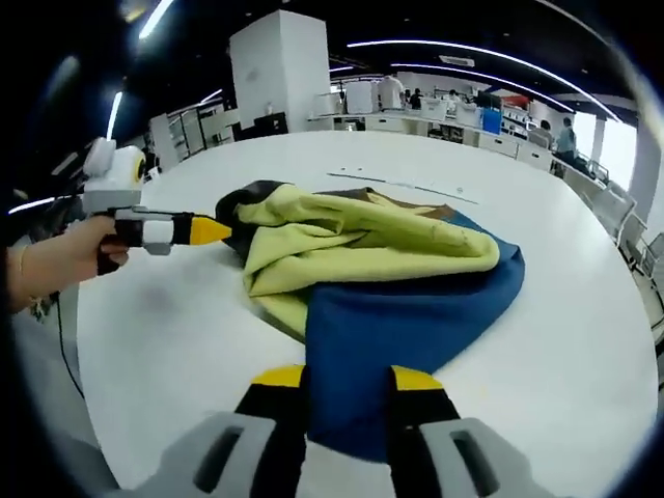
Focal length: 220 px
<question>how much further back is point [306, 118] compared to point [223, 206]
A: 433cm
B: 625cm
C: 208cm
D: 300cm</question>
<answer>C</answer>
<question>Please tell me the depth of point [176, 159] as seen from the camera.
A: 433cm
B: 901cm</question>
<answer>A</answer>
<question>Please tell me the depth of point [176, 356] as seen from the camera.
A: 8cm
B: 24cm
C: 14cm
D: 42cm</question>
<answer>C</answer>
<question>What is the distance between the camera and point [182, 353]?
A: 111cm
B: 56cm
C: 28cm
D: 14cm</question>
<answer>D</answer>
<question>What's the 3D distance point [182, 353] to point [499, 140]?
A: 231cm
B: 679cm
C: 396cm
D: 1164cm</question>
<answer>A</answer>
